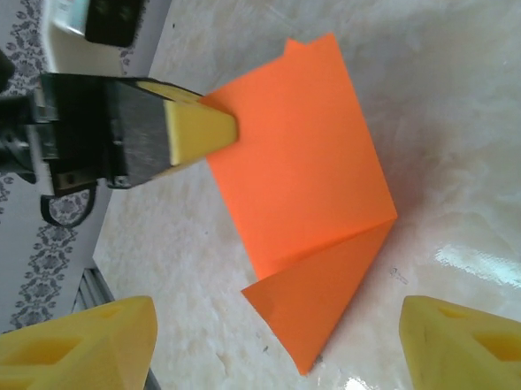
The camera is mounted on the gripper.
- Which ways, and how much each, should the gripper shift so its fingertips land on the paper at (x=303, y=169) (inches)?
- 0.5 inches right; 0.0 inches up; 3.7 inches forward
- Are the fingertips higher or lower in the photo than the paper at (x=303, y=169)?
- lower
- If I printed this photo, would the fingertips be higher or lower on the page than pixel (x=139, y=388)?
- higher
